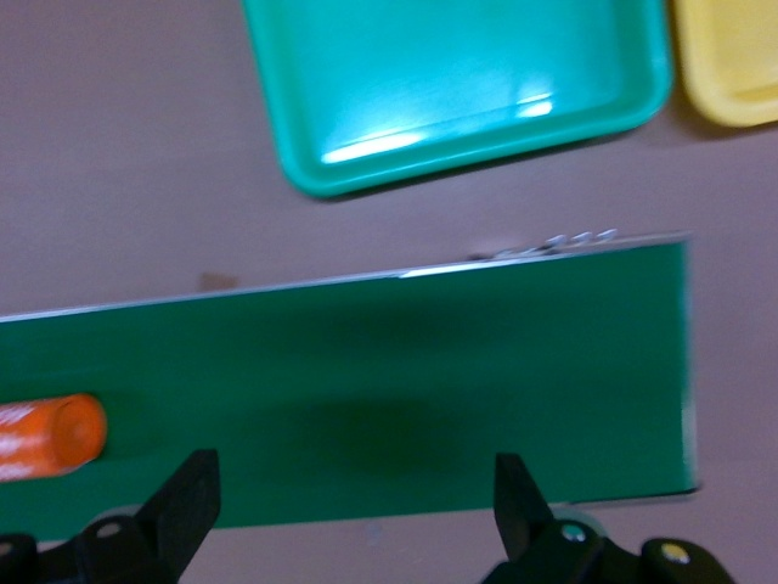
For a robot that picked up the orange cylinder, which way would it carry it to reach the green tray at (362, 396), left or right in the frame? right
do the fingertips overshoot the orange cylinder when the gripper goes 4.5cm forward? no
